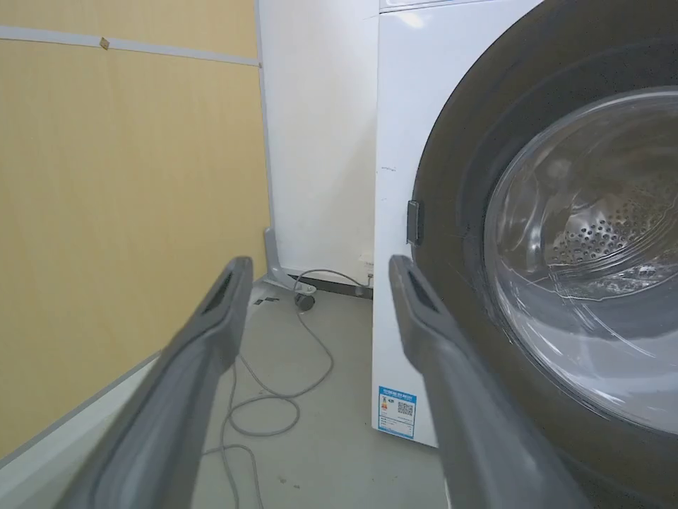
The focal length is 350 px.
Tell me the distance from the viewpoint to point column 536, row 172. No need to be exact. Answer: That's 45 cm.
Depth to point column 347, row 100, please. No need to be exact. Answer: I'd estimate 98 cm.
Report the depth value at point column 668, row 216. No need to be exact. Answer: 42 cm from the camera.
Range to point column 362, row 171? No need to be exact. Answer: Estimated at 105 cm.
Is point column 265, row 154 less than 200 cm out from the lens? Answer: yes
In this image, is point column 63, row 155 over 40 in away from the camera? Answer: no
